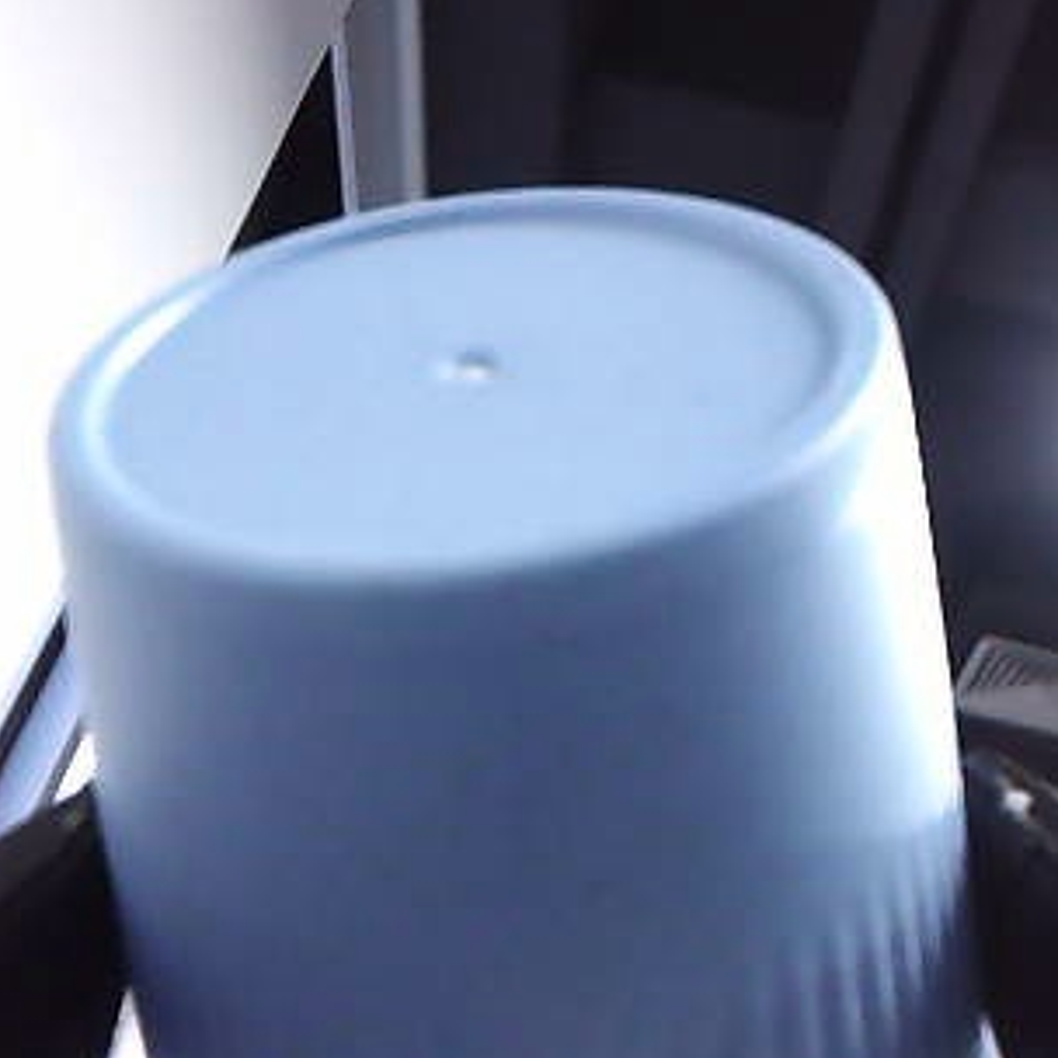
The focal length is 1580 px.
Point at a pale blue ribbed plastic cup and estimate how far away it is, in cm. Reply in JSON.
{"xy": [506, 704], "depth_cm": 9.0}
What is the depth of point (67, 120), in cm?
137.9
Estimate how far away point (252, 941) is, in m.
0.097
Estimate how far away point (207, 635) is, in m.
0.092
